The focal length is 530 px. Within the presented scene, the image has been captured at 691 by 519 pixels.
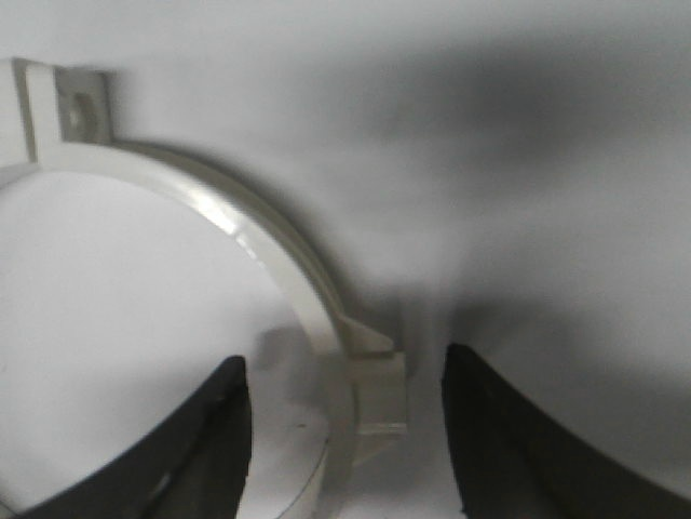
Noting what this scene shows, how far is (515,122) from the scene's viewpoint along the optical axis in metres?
0.120

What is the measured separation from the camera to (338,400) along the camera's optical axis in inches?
4.50

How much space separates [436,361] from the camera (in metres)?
0.130

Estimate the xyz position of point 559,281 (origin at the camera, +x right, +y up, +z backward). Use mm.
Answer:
(51, -8, -125)

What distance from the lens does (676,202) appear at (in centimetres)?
12.0

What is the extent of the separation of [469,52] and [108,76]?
8.2 centimetres

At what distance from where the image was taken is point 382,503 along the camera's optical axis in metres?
0.138

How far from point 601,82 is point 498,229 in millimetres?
38

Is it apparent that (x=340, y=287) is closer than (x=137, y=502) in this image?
No

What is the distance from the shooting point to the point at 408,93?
0.120 m

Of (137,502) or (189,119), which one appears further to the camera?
(189,119)

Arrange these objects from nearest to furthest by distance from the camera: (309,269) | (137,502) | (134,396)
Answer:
(137,502)
(309,269)
(134,396)

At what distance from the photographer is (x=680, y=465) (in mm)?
131

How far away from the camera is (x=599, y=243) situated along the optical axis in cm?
12.3

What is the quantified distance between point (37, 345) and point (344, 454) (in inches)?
3.32

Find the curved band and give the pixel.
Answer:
(270, 249)

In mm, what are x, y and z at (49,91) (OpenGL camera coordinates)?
(-59, 31, -108)

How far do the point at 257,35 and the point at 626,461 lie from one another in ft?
0.440
